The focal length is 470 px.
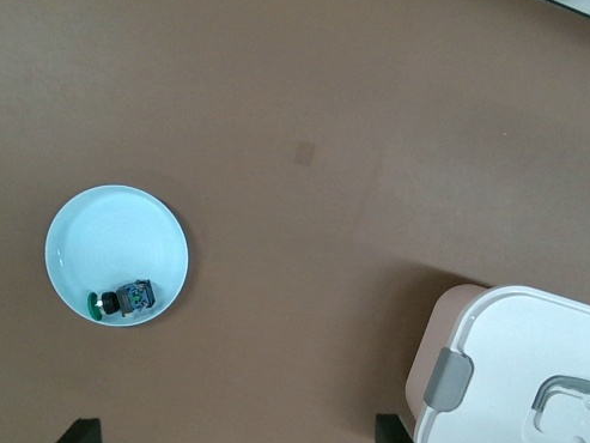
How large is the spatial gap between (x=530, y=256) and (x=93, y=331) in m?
0.608

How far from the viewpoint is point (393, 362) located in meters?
0.645

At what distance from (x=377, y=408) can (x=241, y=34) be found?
0.539 meters

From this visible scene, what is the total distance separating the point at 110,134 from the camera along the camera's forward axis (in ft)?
1.964

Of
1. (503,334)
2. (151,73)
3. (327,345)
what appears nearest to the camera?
(503,334)

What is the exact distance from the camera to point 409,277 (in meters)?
0.638

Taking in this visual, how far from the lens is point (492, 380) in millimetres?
495

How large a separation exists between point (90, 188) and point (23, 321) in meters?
0.210

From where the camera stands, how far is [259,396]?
636mm

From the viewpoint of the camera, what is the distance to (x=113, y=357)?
618mm

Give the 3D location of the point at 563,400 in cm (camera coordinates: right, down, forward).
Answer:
(29.0, 19.4, 50.4)

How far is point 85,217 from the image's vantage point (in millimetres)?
600

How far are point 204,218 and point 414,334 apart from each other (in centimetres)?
33.1

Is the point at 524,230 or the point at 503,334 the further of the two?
the point at 524,230

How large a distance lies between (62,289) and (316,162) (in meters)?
0.376

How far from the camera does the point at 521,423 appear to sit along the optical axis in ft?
1.647

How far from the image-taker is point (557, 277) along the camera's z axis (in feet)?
2.139

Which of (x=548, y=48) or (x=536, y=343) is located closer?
(x=536, y=343)

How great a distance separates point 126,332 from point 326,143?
1.220 feet

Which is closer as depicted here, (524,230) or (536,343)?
(536,343)

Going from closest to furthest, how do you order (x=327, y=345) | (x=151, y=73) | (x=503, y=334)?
(x=503, y=334)
(x=151, y=73)
(x=327, y=345)

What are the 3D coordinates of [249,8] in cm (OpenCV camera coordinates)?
(-5.9, -26.9, 59.9)

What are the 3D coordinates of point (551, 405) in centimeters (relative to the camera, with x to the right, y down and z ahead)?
(27.7, 20.0, 50.3)
